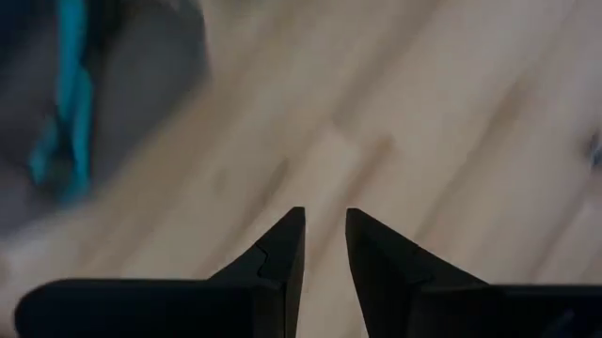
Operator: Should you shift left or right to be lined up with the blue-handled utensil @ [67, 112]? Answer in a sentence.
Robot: The blue-handled utensil @ [67, 112] lies to the gripper's left.
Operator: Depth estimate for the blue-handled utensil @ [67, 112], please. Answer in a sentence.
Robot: The distance between the lens and the blue-handled utensil @ [67, 112] is 24.9 cm.
